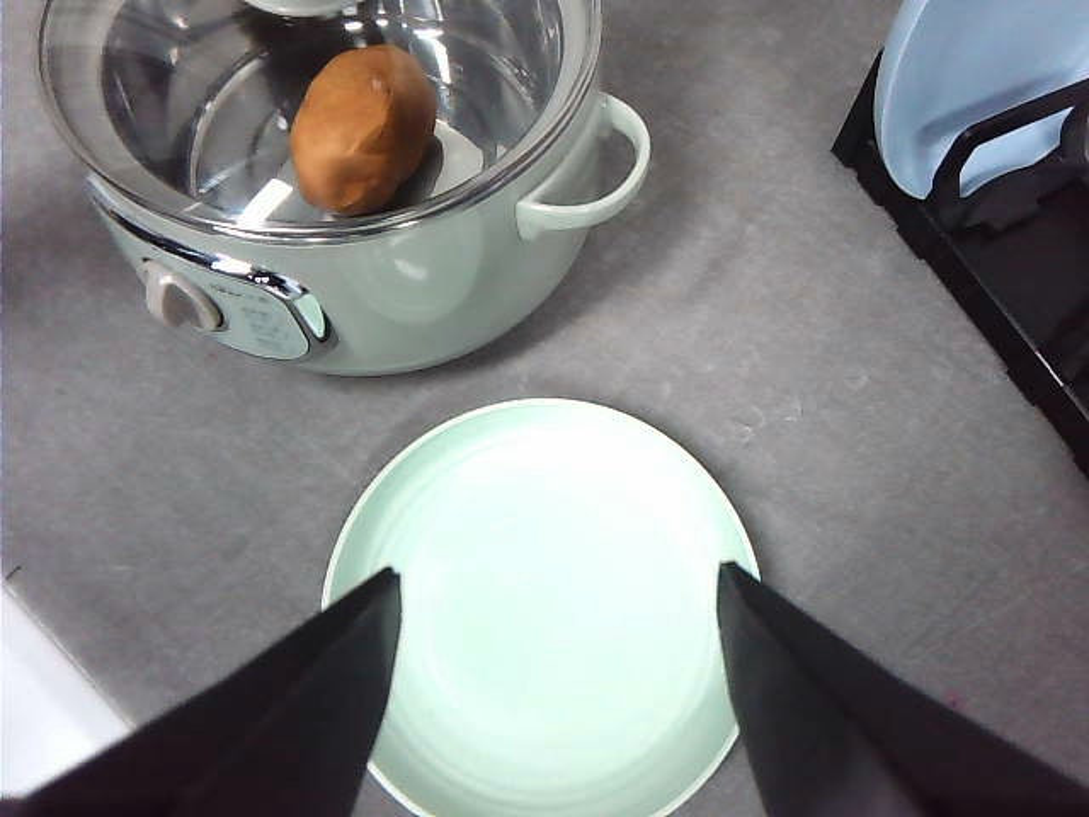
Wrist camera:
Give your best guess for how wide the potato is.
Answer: approximately 6.7 cm
